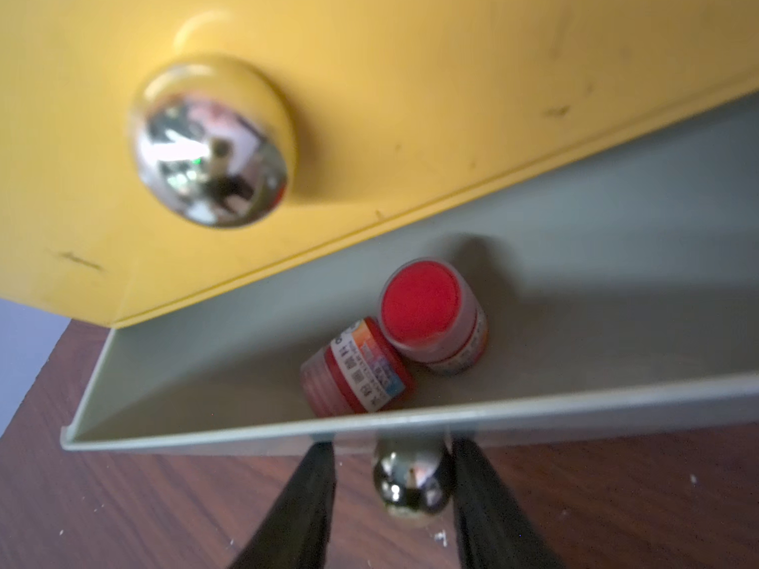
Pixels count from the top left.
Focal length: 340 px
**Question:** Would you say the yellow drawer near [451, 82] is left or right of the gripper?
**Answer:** right

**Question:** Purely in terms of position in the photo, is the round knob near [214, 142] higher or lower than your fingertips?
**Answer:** higher

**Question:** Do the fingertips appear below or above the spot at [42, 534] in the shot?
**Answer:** above

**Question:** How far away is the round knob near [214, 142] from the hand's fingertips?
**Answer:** about 8.6 centimetres

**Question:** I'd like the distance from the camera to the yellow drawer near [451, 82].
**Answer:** about 4.8 centimetres

